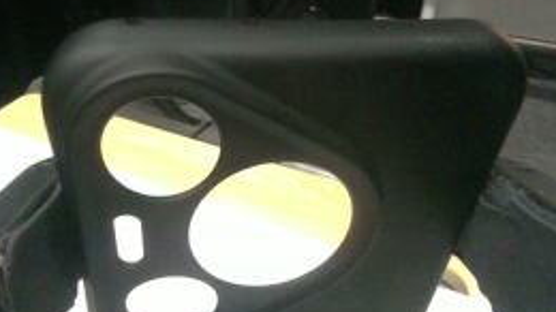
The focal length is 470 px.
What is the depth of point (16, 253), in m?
0.07
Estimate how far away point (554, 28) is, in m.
1.37
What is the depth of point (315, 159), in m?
0.07
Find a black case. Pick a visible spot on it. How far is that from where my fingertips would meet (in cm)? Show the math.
Where the fingertips would meet: pixel (262, 179), depth ≈ 11.2 cm
Black case: pixel (379, 101), depth ≈ 7.2 cm
Forward = object depth − fingertip depth = 7.2 − 11.2 = -4.0 cm
Right of the fingertips ≈ 1.5 cm
Down from the fingertips ≈ -1.4 cm
Distance = √(forward² + right² + down²) = √((-4.0)² + 1.5² + (-1.4)²) = 4.5 cm
